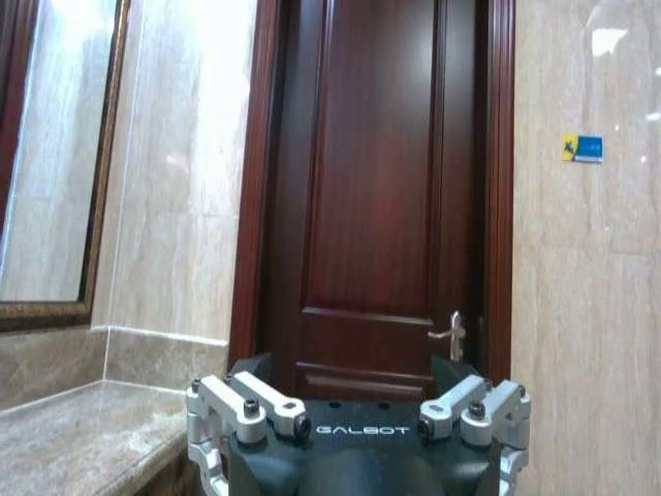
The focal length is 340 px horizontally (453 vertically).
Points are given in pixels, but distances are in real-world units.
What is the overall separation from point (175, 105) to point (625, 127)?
146.1cm

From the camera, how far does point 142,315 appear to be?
1.042 m

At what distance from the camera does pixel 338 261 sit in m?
1.135

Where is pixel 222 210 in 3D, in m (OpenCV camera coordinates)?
(-0.361, -0.100, 1.077)

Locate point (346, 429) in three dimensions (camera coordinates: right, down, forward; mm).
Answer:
(4, 53, 134)

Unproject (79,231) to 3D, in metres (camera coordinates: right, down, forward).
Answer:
(-0.732, -0.042, 0.955)

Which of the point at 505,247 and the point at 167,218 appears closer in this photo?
the point at 505,247

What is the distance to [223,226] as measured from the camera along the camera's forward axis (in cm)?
107.1

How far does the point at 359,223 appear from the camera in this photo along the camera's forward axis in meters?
1.148

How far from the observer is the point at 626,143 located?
1055 mm

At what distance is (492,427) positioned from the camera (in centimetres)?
13.0

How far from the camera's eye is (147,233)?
42.32 inches

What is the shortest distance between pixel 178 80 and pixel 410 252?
0.901 m

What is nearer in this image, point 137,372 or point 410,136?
point 137,372

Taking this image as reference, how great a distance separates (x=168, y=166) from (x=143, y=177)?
0.288ft

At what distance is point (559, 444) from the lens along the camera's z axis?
0.965 meters

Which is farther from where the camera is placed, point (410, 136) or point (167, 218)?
point (410, 136)

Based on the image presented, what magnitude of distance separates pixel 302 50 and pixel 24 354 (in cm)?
103.7

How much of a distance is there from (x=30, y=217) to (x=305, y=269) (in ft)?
2.371

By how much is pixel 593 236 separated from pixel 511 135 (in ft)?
1.108

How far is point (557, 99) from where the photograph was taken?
107.7cm
